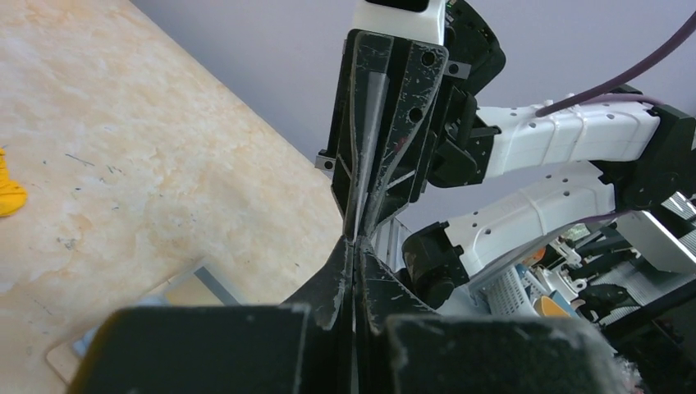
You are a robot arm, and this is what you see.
Question: Which has the lower depth value, the spot at (x=80, y=125) or the spot at (x=399, y=286)?
Answer: spot at (x=399, y=286)

Question: Could you estimate how far the spot at (x=48, y=74) is from the camera in centimetres? Round it. Leave out the unit.
Answer: 39

Question: Who is nearer to the camera, the spot at (x=125, y=43) or the spot at (x=211, y=33)?
Answer: spot at (x=125, y=43)

Question: Give me the range from the camera to the spot at (x=674, y=74). In centimetres, please. Round it. Leave out the unit.
Answer: 60

Question: Is the spot at (x=503, y=284) less than 40 cm from the camera? (yes/no)
Answer: no

Question: Work out how far the spot at (x=125, y=43) is from the spot at (x=674, y=74). In centimetres, please. Round it. Leave out the unit.
Answer: 89

